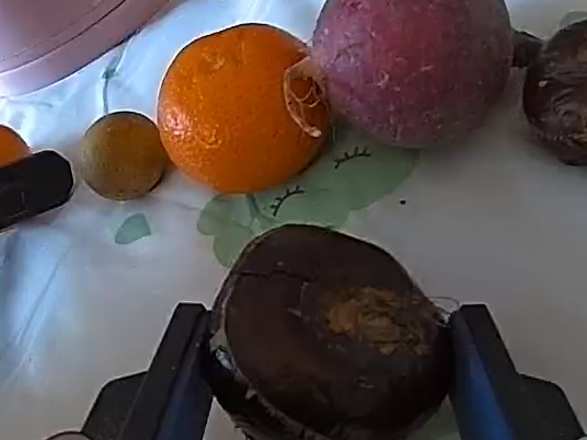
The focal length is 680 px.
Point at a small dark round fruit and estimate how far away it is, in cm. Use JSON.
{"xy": [327, 355], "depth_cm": 10.1}
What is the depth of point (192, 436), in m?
0.095
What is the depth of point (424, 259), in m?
0.145
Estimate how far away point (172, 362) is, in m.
0.097
